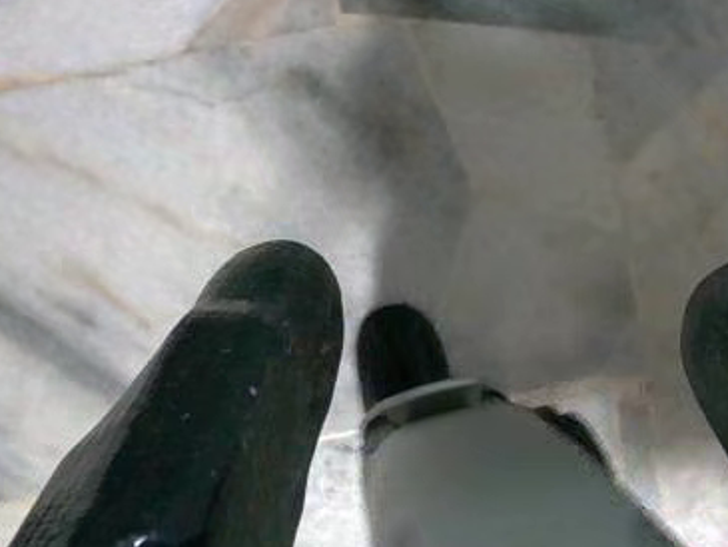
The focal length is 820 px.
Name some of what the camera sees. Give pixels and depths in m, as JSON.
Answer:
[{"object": "floor", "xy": [511, 142], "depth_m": 0.647}]

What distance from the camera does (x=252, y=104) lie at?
2.165 ft

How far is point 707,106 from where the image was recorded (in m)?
0.637

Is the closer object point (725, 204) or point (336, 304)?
point (336, 304)

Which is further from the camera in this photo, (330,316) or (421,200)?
(421,200)

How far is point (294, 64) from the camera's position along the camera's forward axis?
0.657m

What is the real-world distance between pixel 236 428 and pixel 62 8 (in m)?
0.685

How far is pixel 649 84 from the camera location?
0.639m

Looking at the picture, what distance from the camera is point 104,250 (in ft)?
2.204

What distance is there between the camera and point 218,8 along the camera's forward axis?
66.1 cm

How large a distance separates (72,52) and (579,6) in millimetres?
411

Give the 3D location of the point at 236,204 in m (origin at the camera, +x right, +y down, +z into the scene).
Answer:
(-0.101, -0.056, 0.662)

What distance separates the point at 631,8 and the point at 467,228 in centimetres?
22.7

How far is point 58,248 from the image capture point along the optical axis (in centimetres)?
67.5

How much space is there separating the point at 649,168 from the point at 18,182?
0.506 meters

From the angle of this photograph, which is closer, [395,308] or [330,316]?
[330,316]

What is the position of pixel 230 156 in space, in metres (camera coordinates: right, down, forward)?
(-0.106, -0.094, 0.662)

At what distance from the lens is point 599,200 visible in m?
0.643
